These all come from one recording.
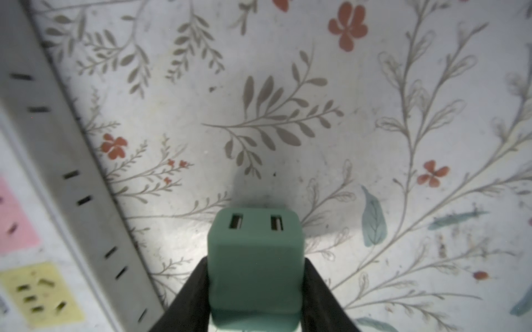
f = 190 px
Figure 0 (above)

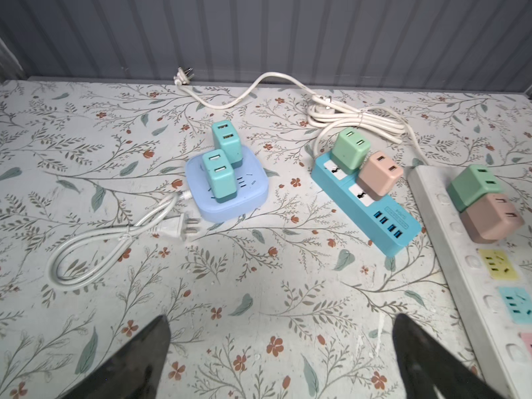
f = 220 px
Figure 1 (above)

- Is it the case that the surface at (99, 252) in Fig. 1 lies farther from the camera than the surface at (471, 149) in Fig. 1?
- no
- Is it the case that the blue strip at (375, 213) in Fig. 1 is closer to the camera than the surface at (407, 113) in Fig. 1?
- yes
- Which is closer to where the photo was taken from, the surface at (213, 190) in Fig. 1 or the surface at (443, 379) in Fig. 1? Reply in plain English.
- The surface at (443, 379) in Fig. 1, by the look of it.
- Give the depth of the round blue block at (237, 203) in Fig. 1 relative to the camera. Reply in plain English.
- Approximately 280 millimeters.
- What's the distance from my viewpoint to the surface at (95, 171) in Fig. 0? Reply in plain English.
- Approximately 101 millimeters.
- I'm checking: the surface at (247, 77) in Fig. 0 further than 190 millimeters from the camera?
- no
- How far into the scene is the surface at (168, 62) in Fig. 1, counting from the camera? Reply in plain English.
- Somewhere near 475 millimeters.
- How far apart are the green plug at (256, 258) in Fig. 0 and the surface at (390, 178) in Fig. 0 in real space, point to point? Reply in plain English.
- That's roughly 78 millimeters.
